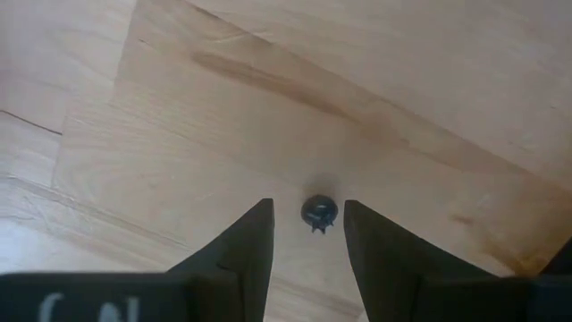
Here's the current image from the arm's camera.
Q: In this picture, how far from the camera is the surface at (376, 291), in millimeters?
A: ~78 mm
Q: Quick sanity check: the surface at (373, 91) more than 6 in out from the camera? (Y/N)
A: N
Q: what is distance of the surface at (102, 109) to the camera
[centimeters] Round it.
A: ~11 cm
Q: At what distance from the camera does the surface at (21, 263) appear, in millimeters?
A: ~134 mm
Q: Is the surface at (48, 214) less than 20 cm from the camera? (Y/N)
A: Y
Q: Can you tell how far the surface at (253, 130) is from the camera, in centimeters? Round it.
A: ~11 cm
